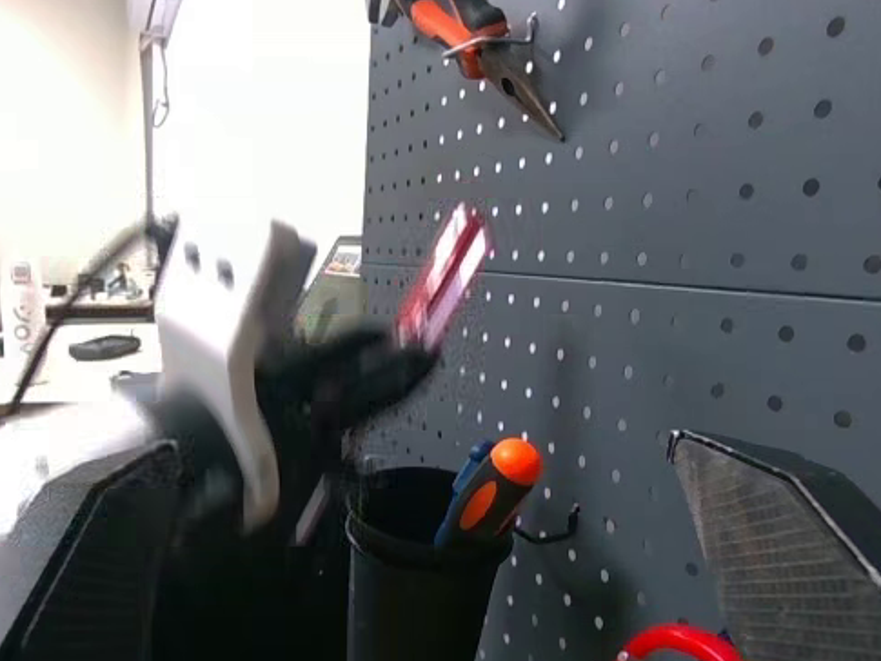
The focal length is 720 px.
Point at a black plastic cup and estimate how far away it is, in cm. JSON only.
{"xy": [431, 638], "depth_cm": 33.3}
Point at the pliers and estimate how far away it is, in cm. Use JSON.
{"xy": [471, 29], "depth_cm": 32.8}
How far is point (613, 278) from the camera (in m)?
0.324
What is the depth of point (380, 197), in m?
0.559
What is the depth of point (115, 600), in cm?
8.1
